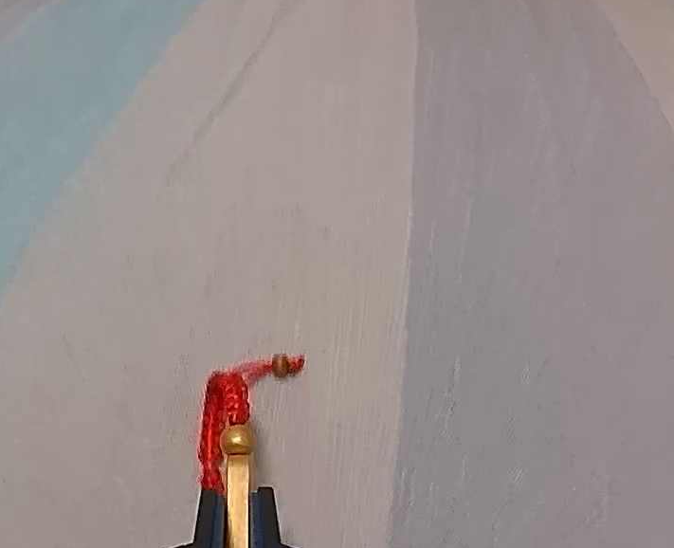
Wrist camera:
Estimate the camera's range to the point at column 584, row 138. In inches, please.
10.3in

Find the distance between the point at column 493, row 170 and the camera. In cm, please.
23.9cm

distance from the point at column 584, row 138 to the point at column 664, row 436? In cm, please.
15.1cm

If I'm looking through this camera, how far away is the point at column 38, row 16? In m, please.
0.381m

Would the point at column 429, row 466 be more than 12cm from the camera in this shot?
yes

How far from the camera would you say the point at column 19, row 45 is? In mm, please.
348mm

